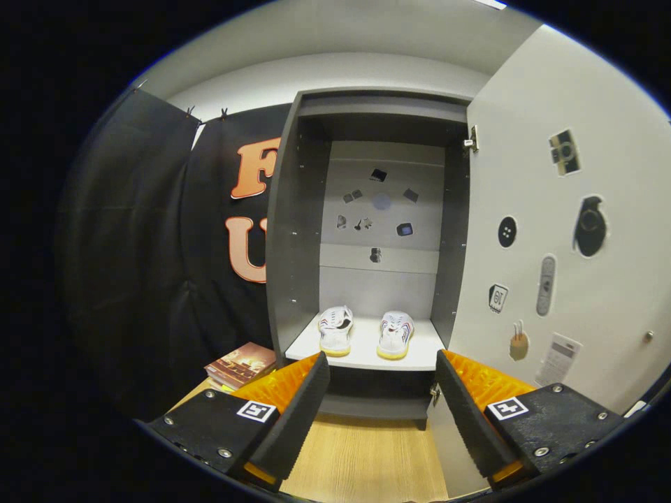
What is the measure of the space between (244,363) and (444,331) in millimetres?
582

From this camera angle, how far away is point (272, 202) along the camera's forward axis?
15.43 inches

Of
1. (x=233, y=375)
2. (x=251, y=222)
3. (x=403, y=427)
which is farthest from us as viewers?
(x=251, y=222)

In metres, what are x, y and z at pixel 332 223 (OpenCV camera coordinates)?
(-0.011, -0.091, 0.659)

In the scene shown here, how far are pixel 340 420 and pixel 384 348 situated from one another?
0.313m

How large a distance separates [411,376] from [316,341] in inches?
11.94

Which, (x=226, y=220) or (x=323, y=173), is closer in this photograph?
(x=323, y=173)

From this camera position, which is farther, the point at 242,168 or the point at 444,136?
the point at 242,168

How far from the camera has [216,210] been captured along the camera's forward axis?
0.860 m

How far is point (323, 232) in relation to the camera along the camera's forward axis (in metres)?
0.662

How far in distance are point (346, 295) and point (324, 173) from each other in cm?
41.0

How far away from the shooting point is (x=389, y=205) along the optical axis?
629mm

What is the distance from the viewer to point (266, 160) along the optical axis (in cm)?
83.0

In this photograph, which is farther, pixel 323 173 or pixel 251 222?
pixel 251 222

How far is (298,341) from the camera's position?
451 millimetres

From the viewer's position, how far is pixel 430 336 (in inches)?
19.12

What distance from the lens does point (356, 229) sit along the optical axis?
0.648m

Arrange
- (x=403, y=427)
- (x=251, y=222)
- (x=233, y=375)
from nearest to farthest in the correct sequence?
(x=403, y=427) < (x=233, y=375) < (x=251, y=222)

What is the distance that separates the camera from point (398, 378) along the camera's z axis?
510mm

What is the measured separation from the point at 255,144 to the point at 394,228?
0.718m

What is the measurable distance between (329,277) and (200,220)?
651 mm

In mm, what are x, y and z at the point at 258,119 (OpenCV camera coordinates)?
(-388, -671, 825)

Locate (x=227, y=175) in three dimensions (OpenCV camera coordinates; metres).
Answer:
(-0.479, -0.365, 0.857)
